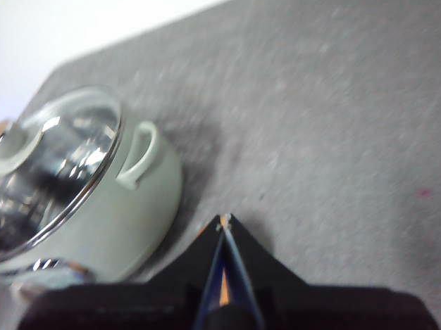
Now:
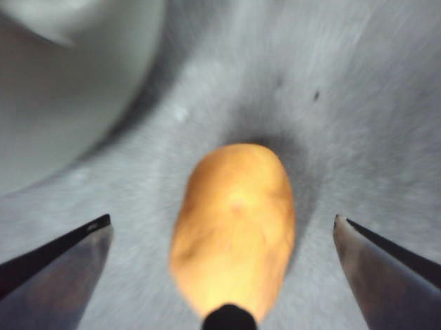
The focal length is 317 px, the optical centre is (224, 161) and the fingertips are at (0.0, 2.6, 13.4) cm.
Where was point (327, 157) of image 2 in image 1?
[273, 223]
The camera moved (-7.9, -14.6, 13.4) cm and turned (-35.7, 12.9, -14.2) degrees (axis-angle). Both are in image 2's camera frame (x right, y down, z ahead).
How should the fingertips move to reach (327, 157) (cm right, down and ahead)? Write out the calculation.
In image 1: (273, 223)
Lens distortion: small
Corrected for the turn = (273, 223) rotated by (35.7, -12.9, 14.2) degrees = (209, 19)
Disparity in y = 19 - 157 = -138 px
Pixels from centre = 19 - 161 = -142 px
Depth = (focal length * move down - pixels from centre * move ahead) / disparity = (317 * (-14.6) - (-142) * 13.4) / (-138) = (-4628.2 - (-1902.8)) / (-138) = -2725.4 / (-138) = 19.7 cm
Right of the camera = (x - centre x) * depth / focal length = (327 - 224) * 19.7 / 317 = 6.4 cm
Down from the camera = (y - centre y) * depth / focal length = (157 - 161) * 19.7 / 317 = -0.2 cm
Offset = (right, down, depth) - fingertips = (6.4, -0.2, 19.7) - (0.0, 2.6, 13.4) = (6.4, -2.8, 6.3) cm
If I closed now, would that point be between the fingertips? no
